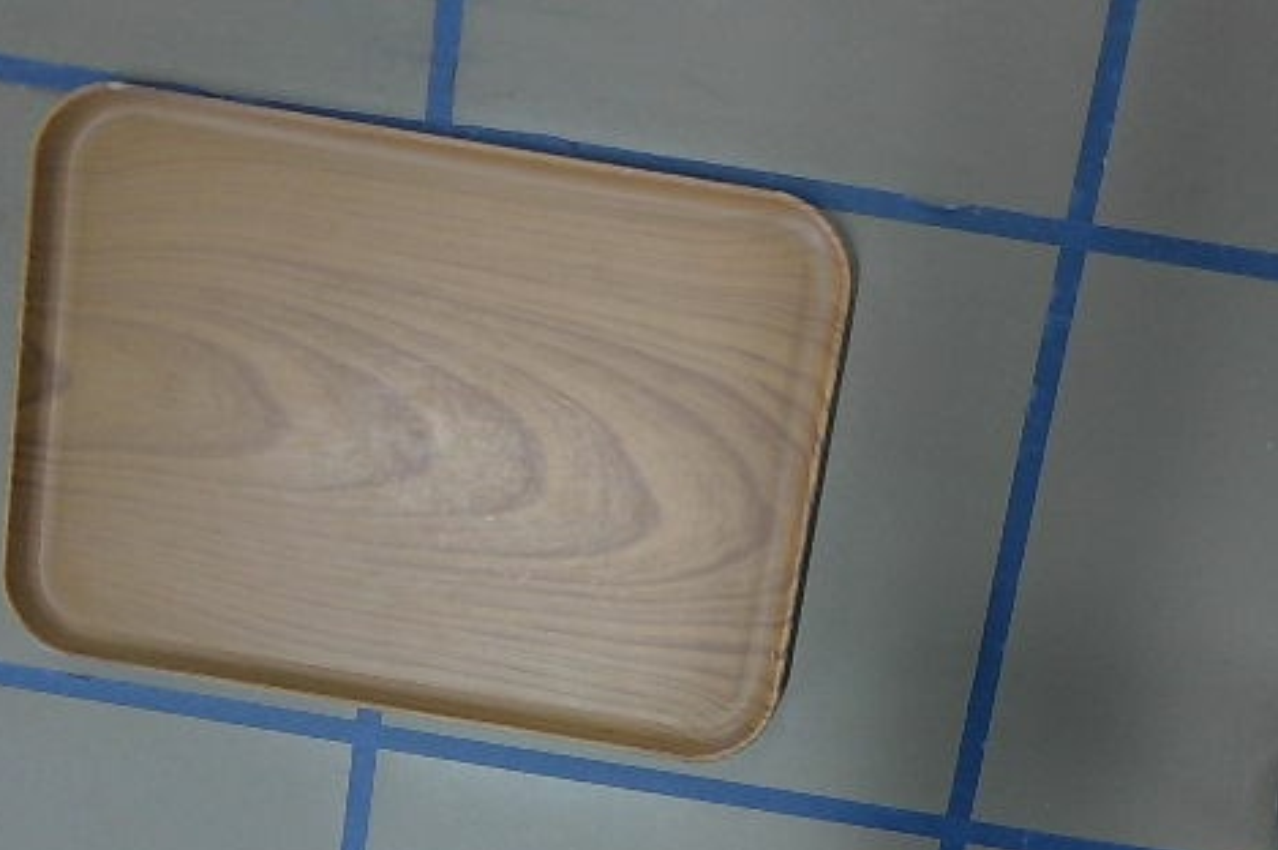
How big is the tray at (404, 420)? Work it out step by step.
Physical size ≈ 31.5 cm
Opposite edges: (23, 356), (816, 489)
Size in the image = √((816 − 23)² + (489 − 356)²) = 804 px
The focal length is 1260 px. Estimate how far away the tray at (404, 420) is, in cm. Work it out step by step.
Distance = focal length × physical size ÷ size in the image = 1260 × 31.5 ÷ 804 = 49.4 cm
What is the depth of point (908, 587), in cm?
50.1
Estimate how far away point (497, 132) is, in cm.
47.8
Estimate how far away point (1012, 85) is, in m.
0.470
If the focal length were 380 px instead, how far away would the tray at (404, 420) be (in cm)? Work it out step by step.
Distance = focal length × physical size ÷ size in the image = 380 × 31.5 ÷ 804 = 14.9 cm
